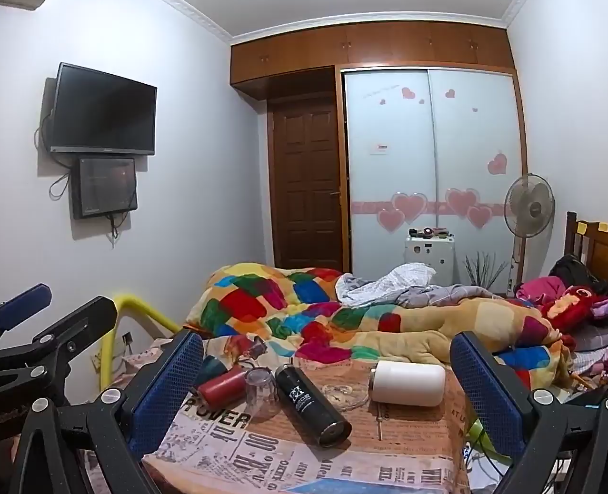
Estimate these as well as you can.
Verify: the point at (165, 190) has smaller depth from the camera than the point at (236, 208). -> yes
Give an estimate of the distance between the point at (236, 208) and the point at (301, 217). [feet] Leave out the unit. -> 2.5
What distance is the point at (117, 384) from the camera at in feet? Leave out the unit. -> 2.2
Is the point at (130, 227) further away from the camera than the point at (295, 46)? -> no
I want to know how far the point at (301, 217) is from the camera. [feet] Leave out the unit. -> 10.4
